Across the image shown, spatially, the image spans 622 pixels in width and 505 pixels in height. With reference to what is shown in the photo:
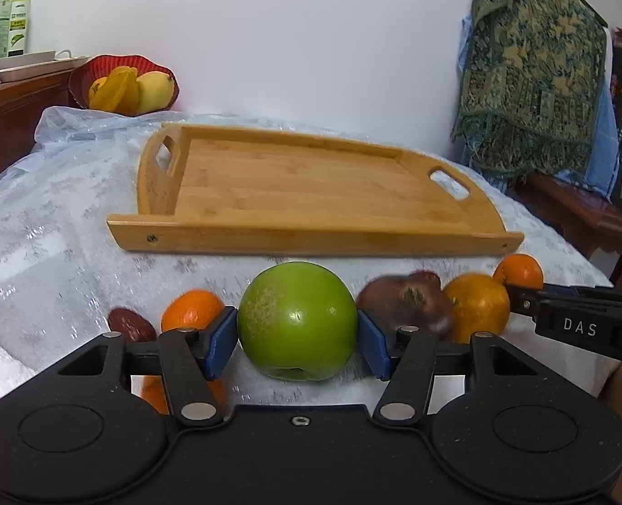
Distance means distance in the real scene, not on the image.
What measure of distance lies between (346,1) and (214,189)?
623 mm

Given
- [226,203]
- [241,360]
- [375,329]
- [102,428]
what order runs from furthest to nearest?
[226,203]
[241,360]
[375,329]
[102,428]

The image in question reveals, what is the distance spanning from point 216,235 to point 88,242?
0.102 meters

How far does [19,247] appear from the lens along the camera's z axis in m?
0.190

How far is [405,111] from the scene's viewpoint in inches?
31.30

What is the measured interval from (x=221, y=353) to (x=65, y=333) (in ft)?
0.373

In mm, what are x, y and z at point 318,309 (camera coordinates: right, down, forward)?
(3, 22, 132)

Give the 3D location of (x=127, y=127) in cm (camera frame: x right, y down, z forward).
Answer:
(-26.4, -17.7, 41.3)

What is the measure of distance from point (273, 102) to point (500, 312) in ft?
2.252

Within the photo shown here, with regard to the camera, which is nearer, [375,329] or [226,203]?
[375,329]

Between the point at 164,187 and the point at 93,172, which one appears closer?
the point at 164,187

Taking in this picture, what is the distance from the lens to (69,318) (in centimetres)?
15.9

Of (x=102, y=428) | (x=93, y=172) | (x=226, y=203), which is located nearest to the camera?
(x=102, y=428)

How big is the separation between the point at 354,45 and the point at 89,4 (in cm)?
63.3

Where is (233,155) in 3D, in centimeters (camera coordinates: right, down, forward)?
(-9.1, -11.4, 38.1)

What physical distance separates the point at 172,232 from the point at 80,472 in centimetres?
18.8

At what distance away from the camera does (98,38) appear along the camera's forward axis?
532mm

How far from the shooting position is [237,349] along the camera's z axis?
0.173 m

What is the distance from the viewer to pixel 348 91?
2.429 feet

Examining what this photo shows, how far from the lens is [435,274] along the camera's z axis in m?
0.243

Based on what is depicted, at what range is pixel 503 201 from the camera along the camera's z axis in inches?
20.19

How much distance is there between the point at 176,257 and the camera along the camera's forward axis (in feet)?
0.730
